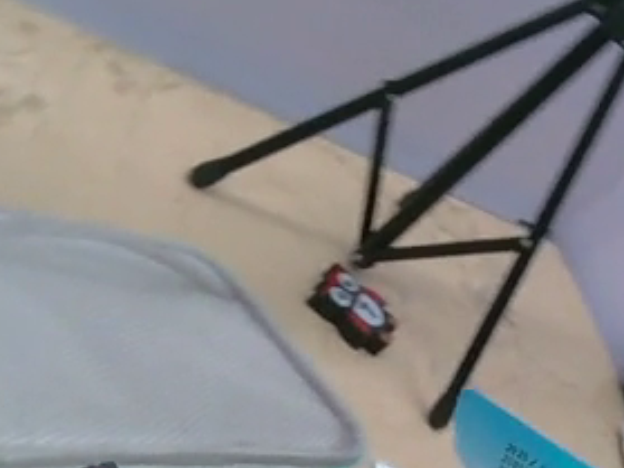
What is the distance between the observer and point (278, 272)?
2.164 ft

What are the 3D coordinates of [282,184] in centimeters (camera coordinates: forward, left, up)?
(74.3, 2.2, 3.9)

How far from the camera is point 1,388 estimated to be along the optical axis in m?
0.364

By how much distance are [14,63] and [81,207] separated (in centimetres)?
12.3

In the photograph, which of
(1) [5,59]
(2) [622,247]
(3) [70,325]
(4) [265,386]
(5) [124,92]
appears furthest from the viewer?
(2) [622,247]

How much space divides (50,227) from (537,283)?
0.589 metres

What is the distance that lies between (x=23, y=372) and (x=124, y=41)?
0.429m

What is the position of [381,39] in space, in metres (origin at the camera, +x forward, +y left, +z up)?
(0.821, -0.066, 0.176)

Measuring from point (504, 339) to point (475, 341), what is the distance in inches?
7.70

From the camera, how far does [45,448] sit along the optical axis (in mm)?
343

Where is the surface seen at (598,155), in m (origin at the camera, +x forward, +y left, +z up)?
(1.007, -0.335, 0.092)

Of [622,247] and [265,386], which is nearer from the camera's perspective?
[265,386]

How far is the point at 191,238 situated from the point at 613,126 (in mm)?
568

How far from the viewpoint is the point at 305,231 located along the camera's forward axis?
71.9 centimetres

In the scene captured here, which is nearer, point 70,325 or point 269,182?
point 70,325

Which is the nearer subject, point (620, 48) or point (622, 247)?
point (620, 48)

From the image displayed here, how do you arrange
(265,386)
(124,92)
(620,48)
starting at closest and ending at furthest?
1. (265,386)
2. (620,48)
3. (124,92)

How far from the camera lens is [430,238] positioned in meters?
0.853

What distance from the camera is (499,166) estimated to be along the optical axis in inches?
38.58

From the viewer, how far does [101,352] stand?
16.58 inches

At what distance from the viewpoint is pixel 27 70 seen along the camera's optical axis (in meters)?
0.634

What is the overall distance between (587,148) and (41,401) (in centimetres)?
39.5

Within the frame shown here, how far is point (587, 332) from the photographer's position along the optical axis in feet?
3.118
